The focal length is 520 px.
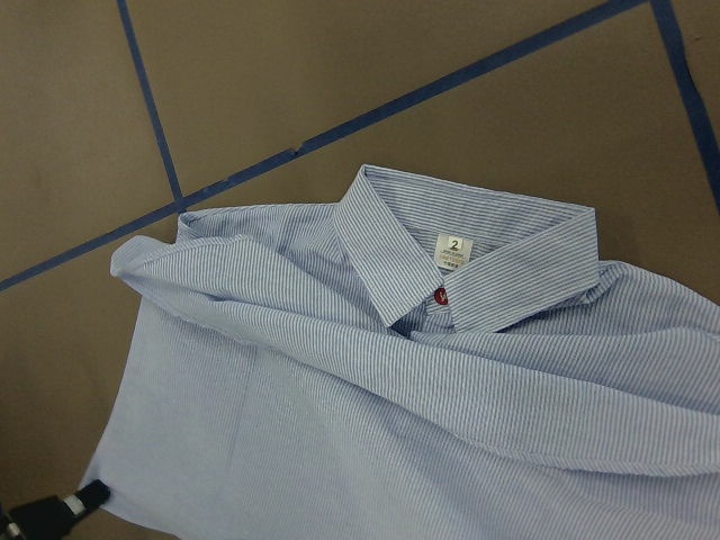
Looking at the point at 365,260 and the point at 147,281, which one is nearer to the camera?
the point at 365,260

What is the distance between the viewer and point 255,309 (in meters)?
0.383

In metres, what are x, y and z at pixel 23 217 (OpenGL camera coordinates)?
(-0.365, 0.055, -0.560)

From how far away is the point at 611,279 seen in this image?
0.313 m

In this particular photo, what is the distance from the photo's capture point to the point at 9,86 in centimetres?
55.5

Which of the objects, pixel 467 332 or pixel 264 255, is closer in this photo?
pixel 467 332

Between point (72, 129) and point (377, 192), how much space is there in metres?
0.343

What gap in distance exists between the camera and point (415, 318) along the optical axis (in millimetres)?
355

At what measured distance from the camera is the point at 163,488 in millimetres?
455

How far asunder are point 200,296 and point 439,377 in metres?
0.201

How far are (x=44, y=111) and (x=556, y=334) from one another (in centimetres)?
53.5

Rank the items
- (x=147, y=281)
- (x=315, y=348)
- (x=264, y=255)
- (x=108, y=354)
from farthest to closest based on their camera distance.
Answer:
(x=108, y=354) > (x=147, y=281) > (x=264, y=255) > (x=315, y=348)

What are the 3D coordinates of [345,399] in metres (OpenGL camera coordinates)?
(-0.011, -0.093, -0.369)

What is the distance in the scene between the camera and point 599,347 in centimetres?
30.6

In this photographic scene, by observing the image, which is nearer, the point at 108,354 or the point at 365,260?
the point at 365,260

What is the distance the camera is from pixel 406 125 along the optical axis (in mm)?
375

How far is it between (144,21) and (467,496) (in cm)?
47.4

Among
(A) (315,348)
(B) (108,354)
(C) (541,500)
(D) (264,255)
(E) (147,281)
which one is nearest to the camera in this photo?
(C) (541,500)

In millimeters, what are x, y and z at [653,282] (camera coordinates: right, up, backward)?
(171, -9, -305)

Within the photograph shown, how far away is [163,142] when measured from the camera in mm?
468

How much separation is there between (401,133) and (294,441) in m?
0.244

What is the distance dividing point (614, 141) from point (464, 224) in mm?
105

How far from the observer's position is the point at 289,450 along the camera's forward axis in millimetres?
398
